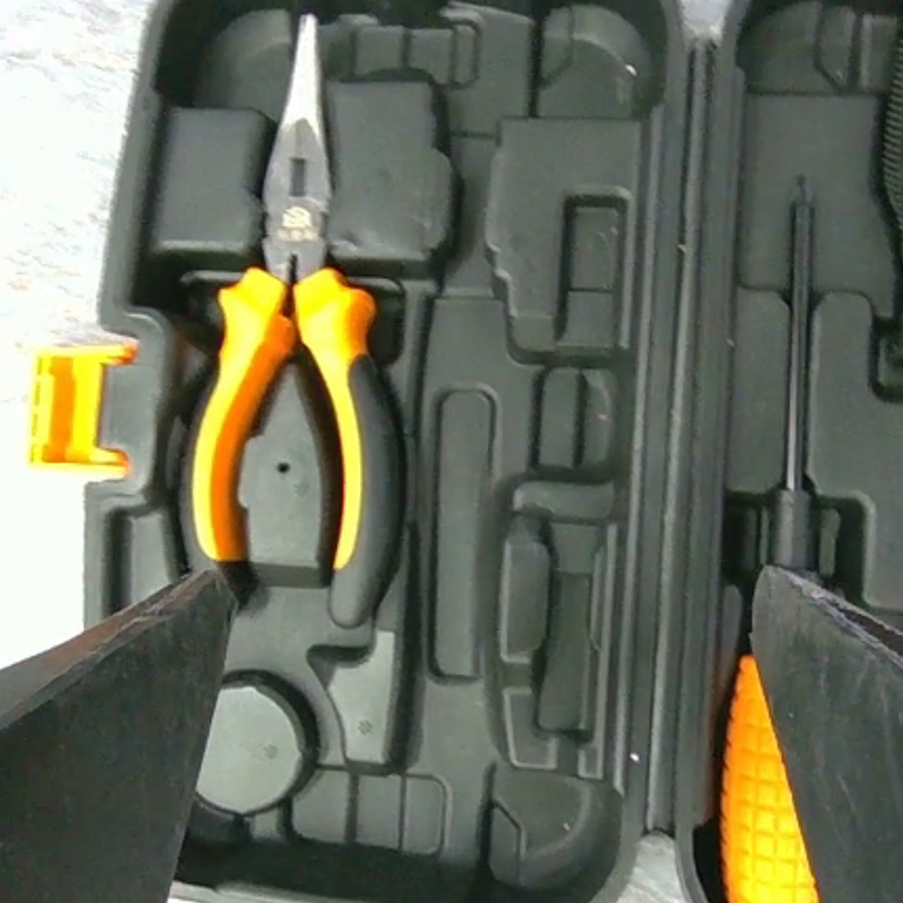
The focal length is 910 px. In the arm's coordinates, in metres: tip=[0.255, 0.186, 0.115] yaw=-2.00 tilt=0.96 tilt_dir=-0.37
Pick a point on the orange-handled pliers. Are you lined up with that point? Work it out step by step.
Orange-handled pliers: at (332, 306)
Where the gripper would land, going straight down: (519, 577)
Offset right in the image ≈ -0.048 m
Offset up in the image ≈ 0.069 m
Image right, in the arm's axes = (cos(yaw), sin(yaw)) = (cos(-2.00), sin(-2.00)) = (-0.416, -0.909)
Image up, in the arm's axes = (-sin(yaw), cos(yaw)) = (0.909, -0.416)
Move = offset right × image right + offset up × image up = -0.048 × (-0.416, -0.909) + 0.069 × (0.909, -0.416) = (0.083, 0.015) m
Target = tip + move = (0.255, 0.186) + (0.083, 0.015) = (0.338, 0.201) m
Distance to move = √(0.083² + 0.015²) = 0.084 m
Lined up (within 0.02 m)? 0.084 ≥ 0.02, so no
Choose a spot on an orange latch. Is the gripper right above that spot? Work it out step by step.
Orange latch: at (72, 367)
Where the gripper would land, going straight down: (519, 577)
Offset right in the image ≈ -0.133 m
Offset up in the image ≈ 0.060 m
Image right, in the arm's axes = (cos(yaw), sin(yaw)) = (cos(-2.00), sin(-2.00)) = (-0.416, -0.909)
Image up, in the arm's axes = (-sin(yaw), cos(yaw)) = (0.909, -0.416)
Move = offset right × image right + offset up × image up = -0.133 × (-0.416, -0.909) + 0.060 × (0.909, -0.416) = (0.110, 0.096) m
Target = tip + move = (0.255, 0.186) + (0.110, 0.096) = (0.365, 0.282) m
Distance to move = √(0.110² + 0.096²) = 0.146 m
Lined up (within 0.02 m)? 0.146 ≥ 0.02, so no
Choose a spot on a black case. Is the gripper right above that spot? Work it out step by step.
Black case: at (577, 147)
Where the gripper would land, going straight down: (519, 577)
Offset right in the image ≈ 0.015 m
Offset up in the image ≈ 0.109 m
Image right, in the arm's axes = (cos(yaw), sin(yaw)) = (cos(-2.00), sin(-2.00)) = (-0.416, -0.909)
Image up, in the arm's axes = (-sin(yaw), cos(yaw)) = (0.909, -0.416)
Move = offset right × image right + offset up × image up = 0.015 × (-0.416, -0.909) + 0.109 × (0.909, -0.416) = (0.093, -0.059) m
Target = tip + move = (0.255, 0.186) + (0.093, -0.059) = (0.348, 0.127) m
Distance to move = √(0.093² + (-0.059)²) = 0.110 m
Lined up (within 0.02 m)? 0.110 ≥ 0.02, so no
